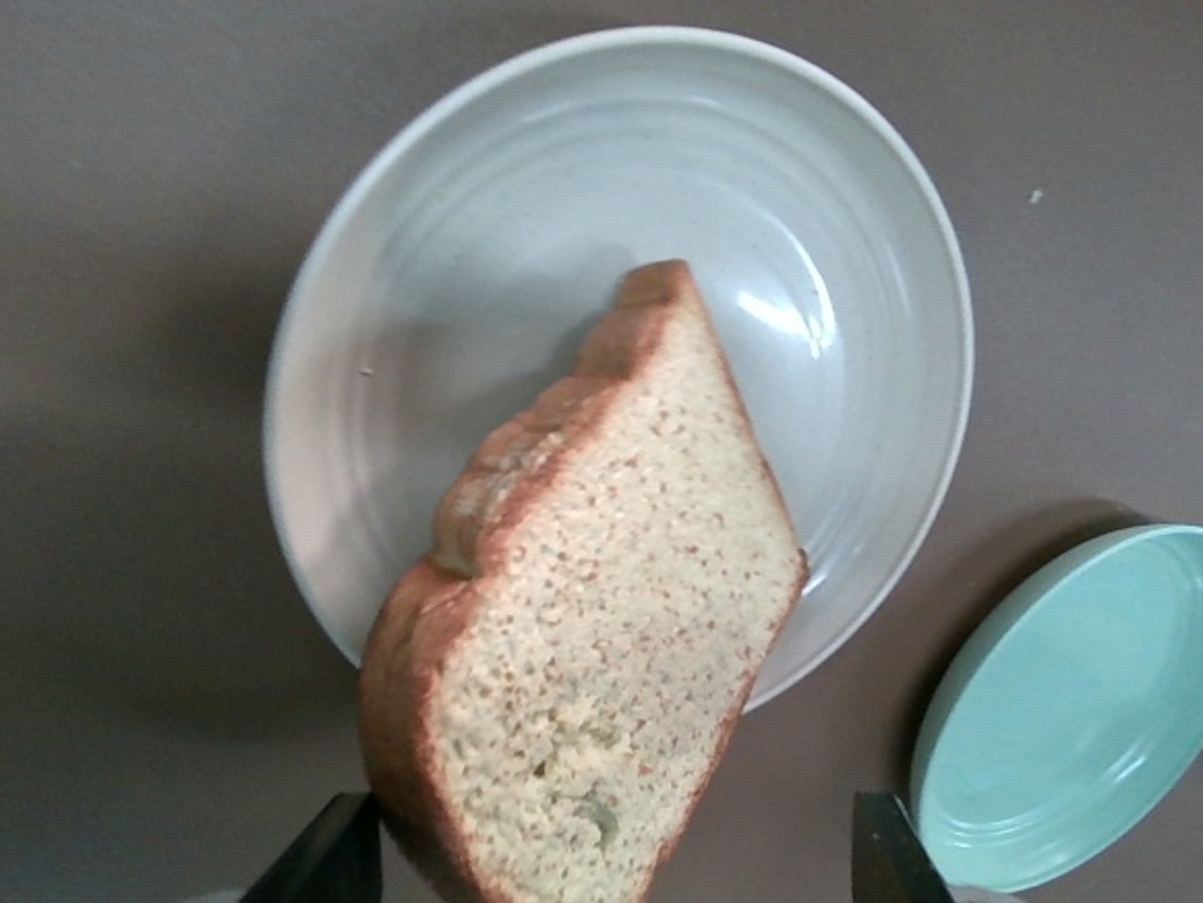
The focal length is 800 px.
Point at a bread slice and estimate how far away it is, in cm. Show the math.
Location: (564, 661)
Edge pixels: (440, 889), (726, 365)
Apparent size = √((726 − 440)² + (889 − 365)²) = 597 px
Real size ≈ 11.8 cm
Distance from the camera = focal length × real size ÷ apparent size = 800 × 11.8 ÷ 597 = 15.8 cm
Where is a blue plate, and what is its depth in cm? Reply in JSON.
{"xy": [1088, 692], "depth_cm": 40.1}
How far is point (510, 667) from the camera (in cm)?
14.2
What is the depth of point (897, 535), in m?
0.277
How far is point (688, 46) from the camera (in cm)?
17.8
